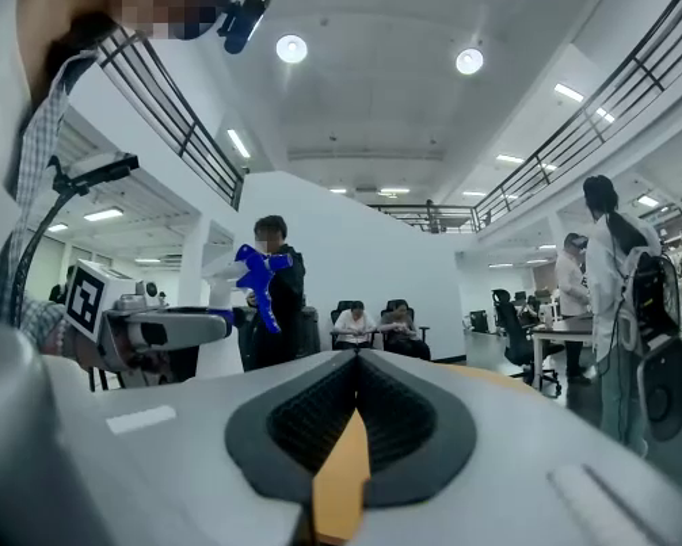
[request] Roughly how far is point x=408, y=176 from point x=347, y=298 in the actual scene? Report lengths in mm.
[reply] 4905
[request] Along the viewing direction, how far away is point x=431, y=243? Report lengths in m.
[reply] 3.063
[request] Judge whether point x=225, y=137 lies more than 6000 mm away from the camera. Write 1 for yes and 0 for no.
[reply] 0
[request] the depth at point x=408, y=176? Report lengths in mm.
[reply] 5758
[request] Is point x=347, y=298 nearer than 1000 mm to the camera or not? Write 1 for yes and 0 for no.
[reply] 0
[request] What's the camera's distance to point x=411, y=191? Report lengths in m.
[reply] 6.383
